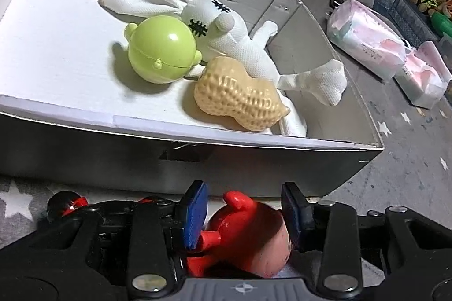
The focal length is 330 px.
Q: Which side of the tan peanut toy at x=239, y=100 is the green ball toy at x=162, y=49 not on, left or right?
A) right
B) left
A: A
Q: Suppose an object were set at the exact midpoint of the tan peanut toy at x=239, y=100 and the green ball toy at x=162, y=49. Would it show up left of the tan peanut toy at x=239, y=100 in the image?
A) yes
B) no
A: A
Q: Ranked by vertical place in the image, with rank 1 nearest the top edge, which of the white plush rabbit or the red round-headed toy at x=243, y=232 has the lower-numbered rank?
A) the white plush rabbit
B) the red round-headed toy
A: A
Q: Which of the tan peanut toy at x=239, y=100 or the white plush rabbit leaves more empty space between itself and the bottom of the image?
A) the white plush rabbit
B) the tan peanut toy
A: A
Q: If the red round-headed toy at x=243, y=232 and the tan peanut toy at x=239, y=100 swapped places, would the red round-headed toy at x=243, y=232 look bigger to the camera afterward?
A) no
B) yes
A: A
